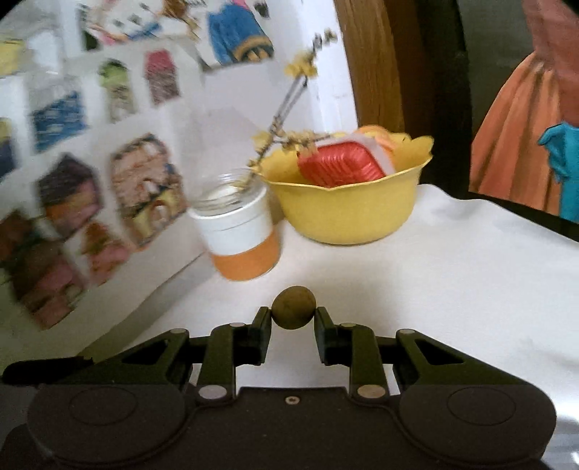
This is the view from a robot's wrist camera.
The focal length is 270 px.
Query: Estimate the physical length of the white-and-orange jar from the picture.
Result: approximately 11.8 centimetres
Query: Teleop here, how wide is the white-and-orange jar so I can set the jaws?
Result: approximately 7.4 centimetres
Query: How far does the white-and-orange jar lie from the point of view of this shot?
Result: approximately 24.4 centimetres
Query: Compute the norm of the vector from the small brown round fruit located at column 294, row 306 to the white-and-orange jar located at column 230, row 208.
Result: approximately 13.7 centimetres
Query: I want to know how far the small brown round fruit is from the camera.
Result: approximately 14.0 centimetres
